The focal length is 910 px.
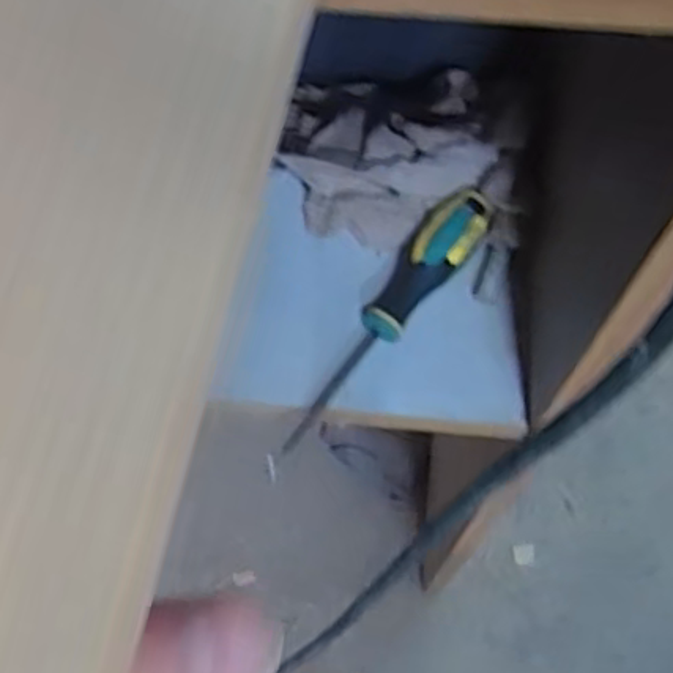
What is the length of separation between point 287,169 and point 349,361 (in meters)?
0.132

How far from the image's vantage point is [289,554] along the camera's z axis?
3.421 ft

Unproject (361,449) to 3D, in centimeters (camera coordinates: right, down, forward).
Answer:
(2.9, 13.1, 104.2)

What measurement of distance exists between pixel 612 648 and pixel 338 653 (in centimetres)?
29.3

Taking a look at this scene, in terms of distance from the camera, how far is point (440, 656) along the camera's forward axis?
97.1 cm

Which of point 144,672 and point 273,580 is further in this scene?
point 273,580

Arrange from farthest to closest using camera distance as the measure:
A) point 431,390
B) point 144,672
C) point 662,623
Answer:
1. point 662,623
2. point 431,390
3. point 144,672

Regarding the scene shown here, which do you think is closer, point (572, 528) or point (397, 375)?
point (397, 375)

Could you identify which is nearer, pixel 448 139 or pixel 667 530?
pixel 448 139

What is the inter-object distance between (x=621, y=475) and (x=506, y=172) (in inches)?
24.57

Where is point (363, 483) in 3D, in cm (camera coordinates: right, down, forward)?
(3.1, 16.9, 104.4)

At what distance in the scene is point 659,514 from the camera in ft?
3.409

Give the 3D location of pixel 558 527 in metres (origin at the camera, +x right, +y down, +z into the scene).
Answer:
(0.254, 0.218, 1.039)

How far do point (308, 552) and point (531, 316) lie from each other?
58.2 centimetres

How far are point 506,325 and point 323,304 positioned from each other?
0.112 meters

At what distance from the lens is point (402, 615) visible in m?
0.984

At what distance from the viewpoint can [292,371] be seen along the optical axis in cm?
53.9

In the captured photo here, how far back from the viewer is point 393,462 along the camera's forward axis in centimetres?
103.7

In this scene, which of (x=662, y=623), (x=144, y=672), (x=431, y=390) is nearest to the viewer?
(x=144, y=672)

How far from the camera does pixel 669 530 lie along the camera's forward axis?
40.59 inches

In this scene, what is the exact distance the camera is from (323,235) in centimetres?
56.8

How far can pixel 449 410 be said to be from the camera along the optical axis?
20.98 inches

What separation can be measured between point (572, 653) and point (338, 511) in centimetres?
29.6
